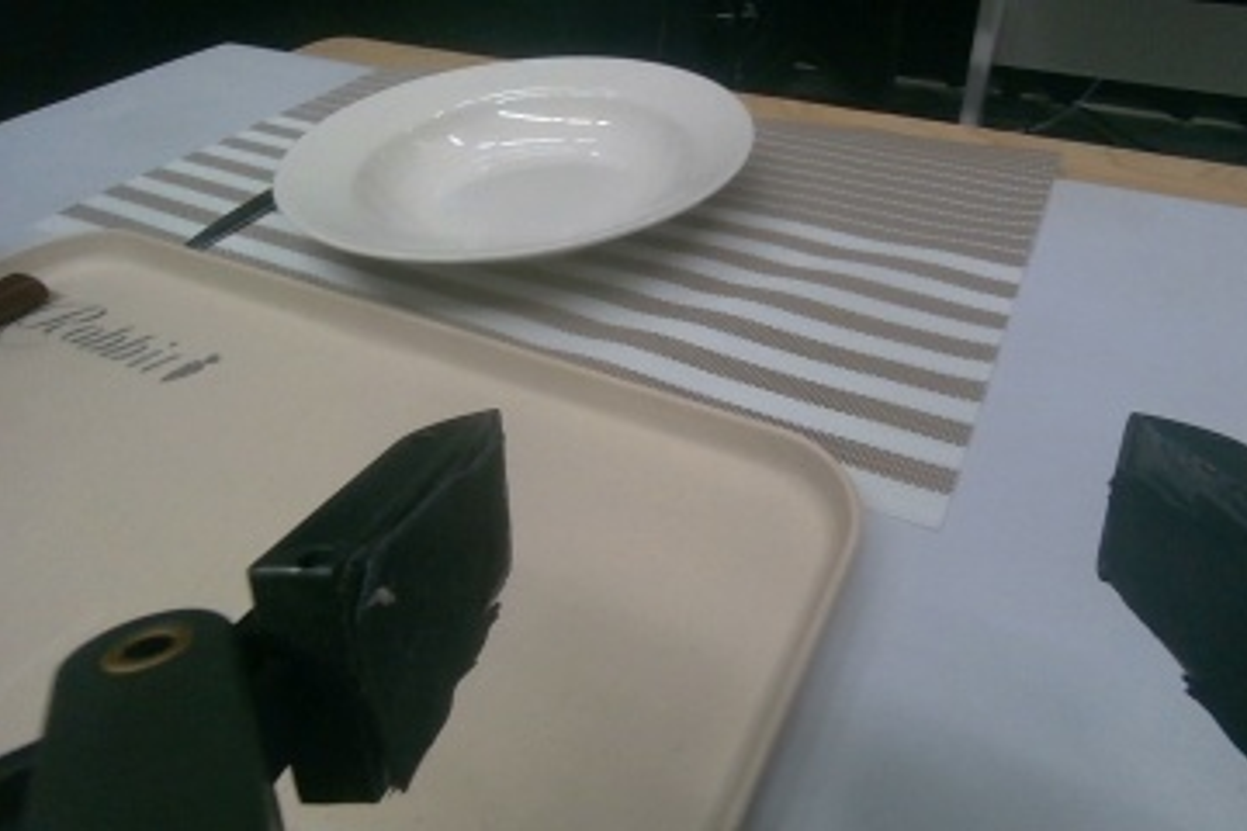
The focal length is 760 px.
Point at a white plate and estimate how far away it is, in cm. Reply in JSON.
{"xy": [514, 161], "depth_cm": 38.9}
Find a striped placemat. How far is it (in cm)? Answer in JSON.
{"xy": [805, 306], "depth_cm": 30.1}
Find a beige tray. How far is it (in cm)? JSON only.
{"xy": [684, 510], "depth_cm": 22.4}
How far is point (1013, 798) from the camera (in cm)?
16.5
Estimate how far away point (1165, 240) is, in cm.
33.1
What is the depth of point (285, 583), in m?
0.061
